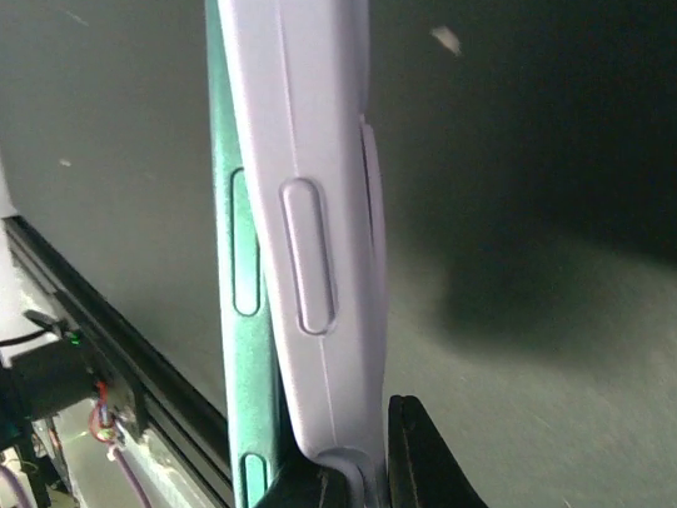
If I drew a straight line from the spot at pixel <472, 96> to the spot at pixel <54, 398>, how long would it be? Use mm. Roughly is fine. Leave out the unit. -> 447
What depth would a depth sensor at the camera report for the spot at pixel <36, 103>? Use mm. Roughly is fine. Leave out the unit. -> 411
What is the depth value of the spot at pixel <472, 96>? Use mm. Roughly is fine. Leave out the unit. -> 127
Need depth of the spot at pixel <0, 21> from the camera. Use mm. Roughly is fine. Leave out the unit. -> 421
At what distance from the camera does the spot at pixel <462, 277> appear? Use mm. Roughly is fine. Leave out the unit. -> 146
